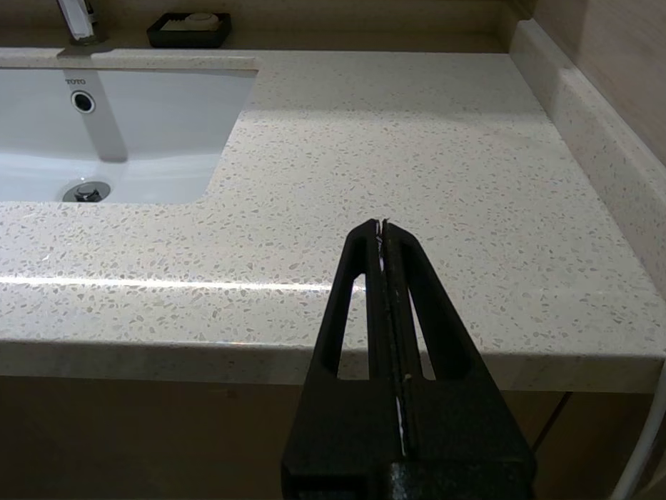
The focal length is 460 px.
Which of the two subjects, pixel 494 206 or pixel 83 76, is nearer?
pixel 494 206

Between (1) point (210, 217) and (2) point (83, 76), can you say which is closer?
(1) point (210, 217)

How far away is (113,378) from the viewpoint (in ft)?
0.886

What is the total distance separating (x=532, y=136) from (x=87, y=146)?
22.31 inches

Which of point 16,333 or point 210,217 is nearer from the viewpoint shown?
point 16,333

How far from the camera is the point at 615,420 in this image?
0.945 feet

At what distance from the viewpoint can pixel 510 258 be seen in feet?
0.931

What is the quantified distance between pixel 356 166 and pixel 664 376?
0.806 ft

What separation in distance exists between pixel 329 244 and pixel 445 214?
3.34 inches

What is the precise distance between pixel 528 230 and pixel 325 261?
0.452 feet

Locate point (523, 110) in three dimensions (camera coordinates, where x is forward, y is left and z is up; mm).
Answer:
(431, -182, 133)

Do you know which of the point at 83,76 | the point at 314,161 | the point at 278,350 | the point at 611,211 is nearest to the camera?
the point at 278,350

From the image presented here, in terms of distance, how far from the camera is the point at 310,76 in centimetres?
50.8

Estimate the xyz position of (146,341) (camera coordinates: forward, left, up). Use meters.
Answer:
(0.247, 0.099, -0.049)

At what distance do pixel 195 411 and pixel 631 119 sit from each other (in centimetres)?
36.6

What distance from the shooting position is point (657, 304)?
0.837 ft

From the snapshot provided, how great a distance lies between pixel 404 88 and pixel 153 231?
0.298m

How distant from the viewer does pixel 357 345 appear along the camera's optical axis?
0.223m

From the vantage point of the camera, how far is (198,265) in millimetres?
289

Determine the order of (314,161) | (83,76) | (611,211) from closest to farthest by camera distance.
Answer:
(611,211)
(314,161)
(83,76)

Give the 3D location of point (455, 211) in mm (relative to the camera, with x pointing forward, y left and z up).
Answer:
(320, -86, 27)

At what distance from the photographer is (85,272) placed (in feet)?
0.947

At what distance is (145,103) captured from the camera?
1.951 ft
